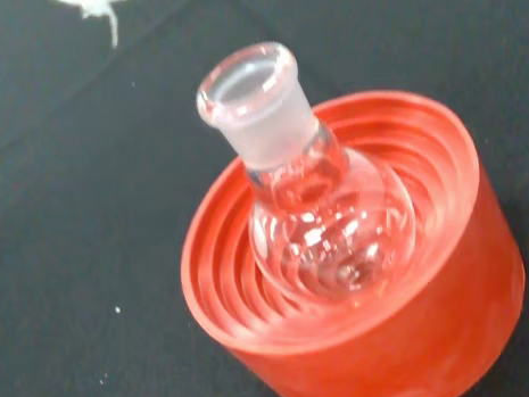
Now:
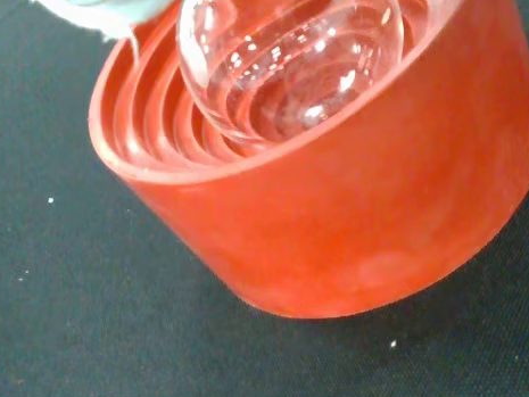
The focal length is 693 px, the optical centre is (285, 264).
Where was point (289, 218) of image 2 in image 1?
[344, 374]
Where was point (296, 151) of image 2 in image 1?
[352, 339]
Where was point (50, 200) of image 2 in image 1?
[118, 310]
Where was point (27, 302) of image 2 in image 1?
out of view
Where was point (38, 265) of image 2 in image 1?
[115, 370]
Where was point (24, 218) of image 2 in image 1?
[95, 325]
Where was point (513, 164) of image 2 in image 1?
[500, 318]
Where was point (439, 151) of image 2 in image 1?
[449, 325]
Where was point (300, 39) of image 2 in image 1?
[340, 228]
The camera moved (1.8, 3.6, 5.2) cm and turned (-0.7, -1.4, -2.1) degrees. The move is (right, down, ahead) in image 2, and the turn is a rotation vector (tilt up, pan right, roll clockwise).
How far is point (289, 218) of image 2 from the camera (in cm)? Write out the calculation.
Same point in image 1: (344, 374)
Lens distortion: small
With the camera's turn undone = (344, 374) rotated by (0.7, 1.4, 2.1) degrees = (357, 368)
Shift in y = 368 − 218 = 150 px
Pixels from centre = 368 − 264 = 104 px
Depth = (focal length × move down − pixels from centre × move ahead) ÷ shift = (693 × 3.6 − 104 × 5.2) ÷ 150 = (2494.8 − 540.8) ÷ 150 = 1954 ÷ 150 = 13.0 cm
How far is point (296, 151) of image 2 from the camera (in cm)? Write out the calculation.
Same point in image 1: (352, 339)
Lens distortion: small
With the camera's turn undone = (352, 339) rotated by (0.7, 1.4, 2.1) degrees = (366, 333)
Shift in y = 333 − 151 = 182 px
Pixels from centre = 333 − 264 = 69 px
Depth = (focal length × move down − pixels from centre × move ahead) ÷ shift = (693 × 3.6 − 69 × 5.2) ÷ 182 = (2494.8 − 358.8) ÷ 182 = 2136 ÷ 182 = 11.7 cm
